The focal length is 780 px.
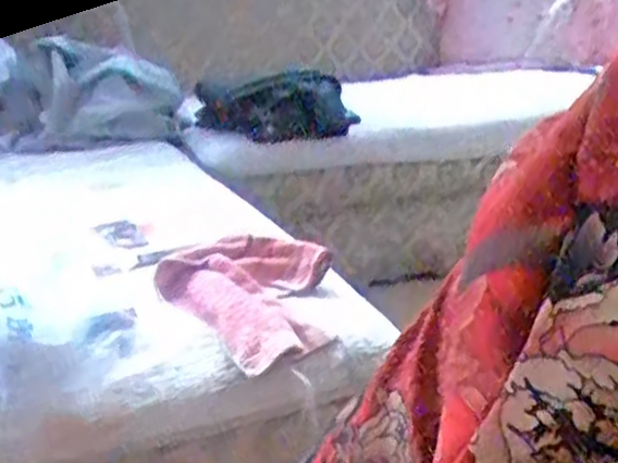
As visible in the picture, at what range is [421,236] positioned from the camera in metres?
1.980

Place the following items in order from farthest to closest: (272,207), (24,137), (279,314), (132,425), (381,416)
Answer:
(272,207)
(24,137)
(279,314)
(132,425)
(381,416)

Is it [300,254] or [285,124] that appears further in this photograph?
[285,124]

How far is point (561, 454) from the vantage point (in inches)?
7.64

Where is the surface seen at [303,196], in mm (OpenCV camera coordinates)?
(-14, -81, 1796)

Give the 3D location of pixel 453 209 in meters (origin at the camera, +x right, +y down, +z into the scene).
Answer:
(0.379, -0.059, 2.062)

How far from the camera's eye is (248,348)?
0.753 metres

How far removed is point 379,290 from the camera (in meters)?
1.930

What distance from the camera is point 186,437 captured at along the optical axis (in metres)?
0.728

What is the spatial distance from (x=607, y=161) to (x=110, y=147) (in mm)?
1577

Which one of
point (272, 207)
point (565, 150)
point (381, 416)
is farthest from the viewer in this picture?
point (272, 207)

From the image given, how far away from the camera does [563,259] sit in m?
0.208

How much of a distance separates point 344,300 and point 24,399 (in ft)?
1.288

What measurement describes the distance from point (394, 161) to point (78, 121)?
30.19 inches

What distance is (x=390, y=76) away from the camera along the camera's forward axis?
2.311m

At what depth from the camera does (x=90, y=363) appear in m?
0.733

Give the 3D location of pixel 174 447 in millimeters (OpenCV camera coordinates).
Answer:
(-124, 200, 726)

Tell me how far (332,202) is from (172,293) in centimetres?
97.6

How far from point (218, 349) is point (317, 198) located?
3.450 feet

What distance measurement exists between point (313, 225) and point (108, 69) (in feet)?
1.912

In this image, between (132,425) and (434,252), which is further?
(434,252)

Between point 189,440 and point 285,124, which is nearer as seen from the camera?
point 189,440

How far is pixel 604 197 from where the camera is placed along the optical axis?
20.3 centimetres
